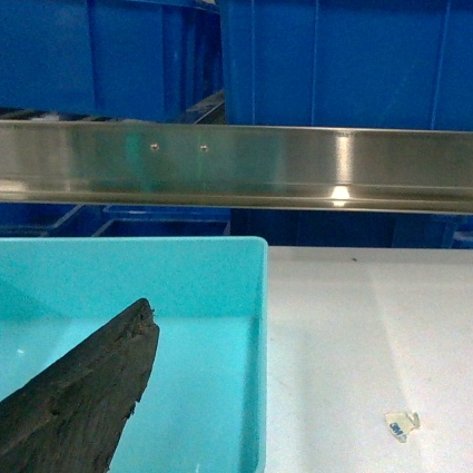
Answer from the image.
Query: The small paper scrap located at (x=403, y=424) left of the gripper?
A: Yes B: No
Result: B
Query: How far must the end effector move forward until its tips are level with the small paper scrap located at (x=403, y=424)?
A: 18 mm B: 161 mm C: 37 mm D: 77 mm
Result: B
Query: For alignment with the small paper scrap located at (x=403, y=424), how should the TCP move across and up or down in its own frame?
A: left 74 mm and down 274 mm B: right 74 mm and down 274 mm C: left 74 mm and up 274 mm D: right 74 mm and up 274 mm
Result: B
